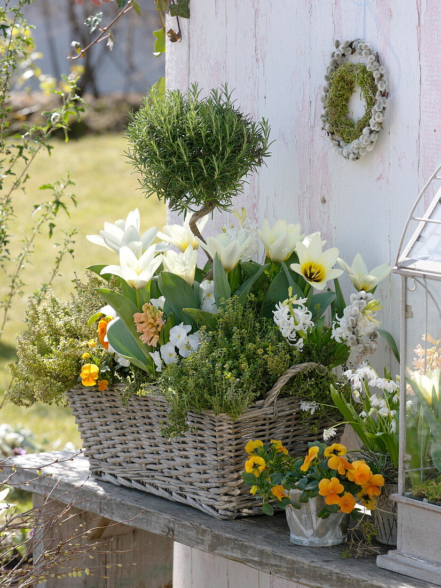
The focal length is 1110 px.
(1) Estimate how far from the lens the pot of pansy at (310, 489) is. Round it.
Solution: 169cm
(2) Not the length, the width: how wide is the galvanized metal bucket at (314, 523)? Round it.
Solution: 10cm
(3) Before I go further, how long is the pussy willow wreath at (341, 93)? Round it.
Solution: 21cm
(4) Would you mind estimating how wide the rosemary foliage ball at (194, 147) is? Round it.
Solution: 24cm
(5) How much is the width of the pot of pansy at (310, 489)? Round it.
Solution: 19cm
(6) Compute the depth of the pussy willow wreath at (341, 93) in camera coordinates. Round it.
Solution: 192cm
